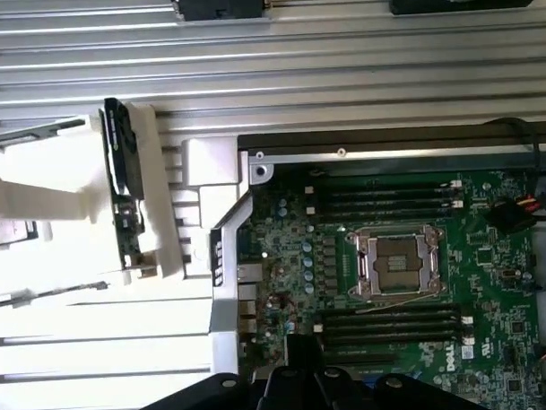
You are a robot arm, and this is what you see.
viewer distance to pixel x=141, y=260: 32.8 cm
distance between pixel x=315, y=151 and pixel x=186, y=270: 22.9 cm
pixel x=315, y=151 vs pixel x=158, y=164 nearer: Pixel x=315, y=151
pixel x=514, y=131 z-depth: 21.7 cm
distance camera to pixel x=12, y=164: 38.4 cm
